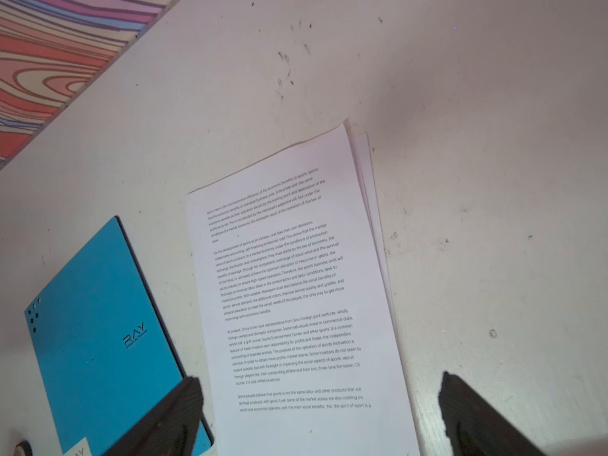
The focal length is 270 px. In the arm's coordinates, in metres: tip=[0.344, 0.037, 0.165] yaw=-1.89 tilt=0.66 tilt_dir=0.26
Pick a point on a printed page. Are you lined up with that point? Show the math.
Printed page: at (311, 399)
Where the gripper would land if lowered vertically: (382, 312)
Offset right in the image ≈ -0.067 m
Offset up in the image ≈ -0.081 m
Image right, in the arm's axes = (cos(yaw), sin(yaw)) = (cos(-1.89), sin(-1.89)) = (-0.314, -0.949)
Image up, in the arm's axes = (-sin(yaw), cos(yaw)) = (0.949, -0.314)
Move = offset right * image right + offset up * image up = -0.067 * (-0.314, -0.949) + (-0.081) * (0.949, -0.314) = (-0.056, 0.089) m
Goal = tip + move = (0.344, 0.037) + (-0.056, 0.089) = (0.288, 0.126) m
Distance to move = sqrt((-0.056)^2 + 0.089^2) = 0.105 m
Lined up (within 0.02 m)? 0.105 >= 0.02, so no
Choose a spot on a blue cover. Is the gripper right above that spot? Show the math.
Blue cover: at (110, 370)
Where the gripper would land if lowered vertically: (382, 312)
Offset right in the image ≈ -0.365 m
Offset up in the image ≈ -0.099 m
Image right, in the arm's axes = (cos(yaw), sin(yaw)) = (cos(-1.89), sin(-1.89)) = (-0.314, -0.949)
Image up, in the arm's axes = (-sin(yaw), cos(yaw)) = (0.949, -0.314)
Move = offset right * image right + offset up * image up = -0.365 * (-0.314, -0.949) + (-0.099) * (0.949, -0.314) = (0.021, 0.377) m
Goal = tip + move = (0.344, 0.037) + (0.021, 0.377) = (0.365, 0.414) m
Distance to move = sqrt(0.021^2 + 0.377^2) = 0.378 m
Lined up (within 0.02 m)? 0.378 >= 0.02, so no
